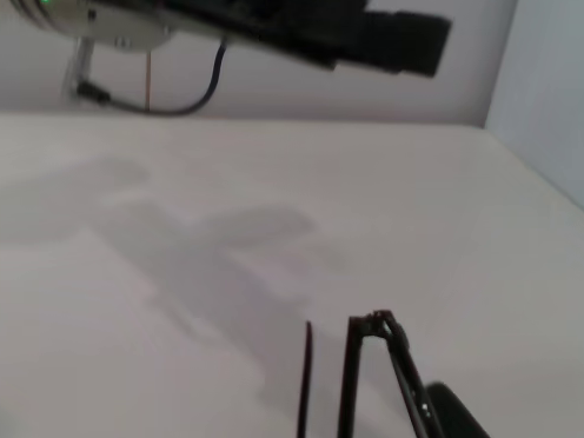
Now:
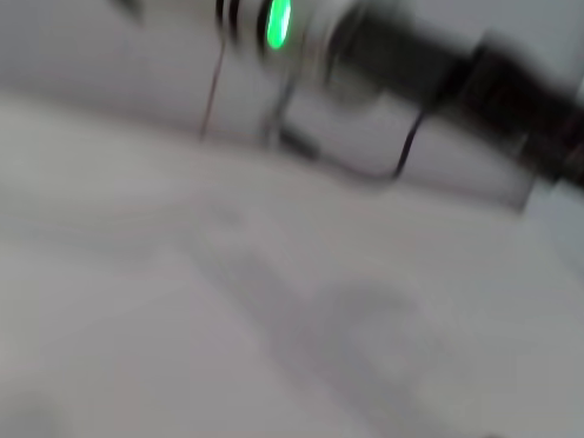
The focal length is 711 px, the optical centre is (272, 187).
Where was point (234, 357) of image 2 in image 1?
[198, 338]
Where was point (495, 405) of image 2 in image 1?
[469, 336]
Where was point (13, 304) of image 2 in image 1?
out of view
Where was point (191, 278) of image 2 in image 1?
[149, 263]
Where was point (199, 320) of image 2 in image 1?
[160, 307]
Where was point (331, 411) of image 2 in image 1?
[301, 375]
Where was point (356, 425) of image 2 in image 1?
[327, 385]
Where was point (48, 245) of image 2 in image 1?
out of view
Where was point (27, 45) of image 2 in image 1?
out of view
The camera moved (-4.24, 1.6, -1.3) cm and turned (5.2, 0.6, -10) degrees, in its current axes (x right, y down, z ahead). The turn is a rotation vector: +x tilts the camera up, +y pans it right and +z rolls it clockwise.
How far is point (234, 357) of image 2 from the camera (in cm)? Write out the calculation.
Same point in image 1: (198, 338)
Lens distortion: small
With the camera's turn undone = (198, 338) rotated by (-5.2, -0.6, 10) degrees = (157, 391)
Disparity in x = 157 - 234 = -77 px
Pixels from centre = 157 - 272 = -115 px
Depth = (focal length × move right - pixels from centre × move ahead) / disparity = (711 × (-4.24) - (-115) × (-1.3)) / (-77) = (-3014.64 - 149.5) / (-77) = -3164.14 / (-77) = 41.1 cm
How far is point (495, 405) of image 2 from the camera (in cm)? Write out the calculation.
Same point in image 1: (469, 336)
Lens distortion: small
With the camera's turn undone = (469, 336) rotated by (-5.2, -0.6, 10) degrees = (431, 436)
Disparity in x = 431 - 495 = -64 px
Pixels from centre = 431 - 272 = 159 px
Depth = (focal length × move right - pixels from centre × move ahead) / disparity = (711 × (-4.24) - 159 × (-1.3)) / (-64) = (-3014.64 - (-206.7)) / (-64) = -2807.94 / (-64) = 43.9 cm
